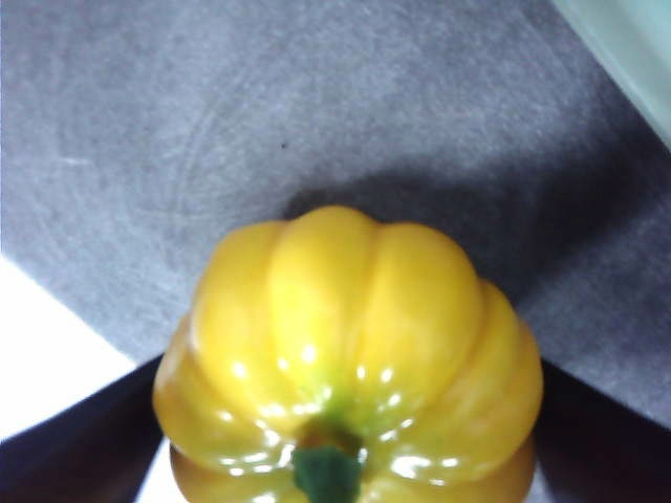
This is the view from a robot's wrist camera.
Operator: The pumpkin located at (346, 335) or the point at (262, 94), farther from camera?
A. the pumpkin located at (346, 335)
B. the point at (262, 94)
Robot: B
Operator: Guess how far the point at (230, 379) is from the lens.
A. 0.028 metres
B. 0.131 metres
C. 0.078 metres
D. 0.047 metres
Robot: C
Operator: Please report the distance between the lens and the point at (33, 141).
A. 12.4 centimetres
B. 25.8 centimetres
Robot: A
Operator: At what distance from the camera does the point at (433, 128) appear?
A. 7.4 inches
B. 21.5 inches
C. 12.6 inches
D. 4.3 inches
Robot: D
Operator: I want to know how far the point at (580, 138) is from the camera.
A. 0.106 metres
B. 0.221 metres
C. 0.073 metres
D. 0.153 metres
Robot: A
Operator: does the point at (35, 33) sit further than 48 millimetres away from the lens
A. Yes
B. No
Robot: A
